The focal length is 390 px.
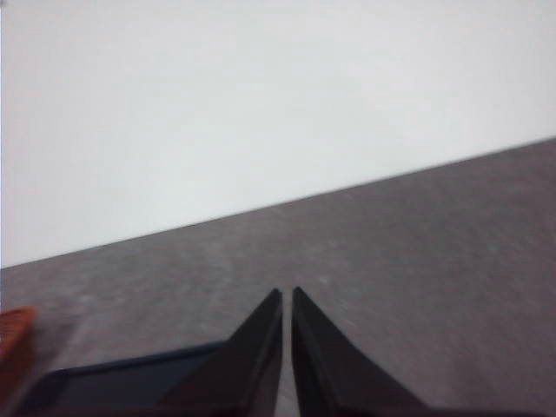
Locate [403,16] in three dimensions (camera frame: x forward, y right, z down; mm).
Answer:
(646, 194, -314)

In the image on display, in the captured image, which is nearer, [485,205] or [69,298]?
[485,205]

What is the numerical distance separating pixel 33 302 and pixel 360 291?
0.587 metres

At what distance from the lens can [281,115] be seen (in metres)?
0.725

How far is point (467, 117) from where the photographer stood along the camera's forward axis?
0.705 metres

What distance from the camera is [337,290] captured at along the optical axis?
498mm

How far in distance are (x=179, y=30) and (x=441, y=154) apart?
0.520 meters

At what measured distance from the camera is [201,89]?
0.715 m

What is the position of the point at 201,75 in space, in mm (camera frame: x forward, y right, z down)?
(704, -150, -237)

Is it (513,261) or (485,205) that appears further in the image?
(485,205)

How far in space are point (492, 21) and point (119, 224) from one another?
0.801 metres

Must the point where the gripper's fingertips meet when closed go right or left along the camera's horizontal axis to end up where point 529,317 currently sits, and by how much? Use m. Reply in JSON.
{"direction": "right", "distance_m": 0.236}

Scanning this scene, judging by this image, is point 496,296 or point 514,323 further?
point 496,296

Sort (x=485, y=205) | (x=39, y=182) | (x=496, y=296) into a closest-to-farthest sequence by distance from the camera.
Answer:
(x=496, y=296) < (x=485, y=205) < (x=39, y=182)

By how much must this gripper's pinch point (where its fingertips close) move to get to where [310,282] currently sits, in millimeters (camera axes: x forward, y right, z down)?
(405, 34, 73)

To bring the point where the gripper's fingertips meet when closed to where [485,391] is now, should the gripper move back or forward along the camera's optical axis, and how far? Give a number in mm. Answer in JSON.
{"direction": "forward", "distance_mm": 204}

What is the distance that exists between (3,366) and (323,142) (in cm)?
58.9

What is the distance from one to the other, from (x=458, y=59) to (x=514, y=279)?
406 millimetres

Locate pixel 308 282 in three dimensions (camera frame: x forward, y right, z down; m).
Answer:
(0.530, 0.032, 0.102)

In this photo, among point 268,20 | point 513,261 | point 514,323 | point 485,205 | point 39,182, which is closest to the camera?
point 514,323

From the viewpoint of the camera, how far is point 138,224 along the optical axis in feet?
2.772

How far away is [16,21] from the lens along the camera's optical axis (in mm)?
682

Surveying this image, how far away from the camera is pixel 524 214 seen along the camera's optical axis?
53.5cm

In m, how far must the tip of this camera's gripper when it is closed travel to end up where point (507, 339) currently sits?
0.332

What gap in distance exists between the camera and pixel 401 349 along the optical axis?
15.28 inches

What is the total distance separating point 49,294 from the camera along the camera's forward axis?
2.347ft

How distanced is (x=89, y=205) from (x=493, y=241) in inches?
29.77
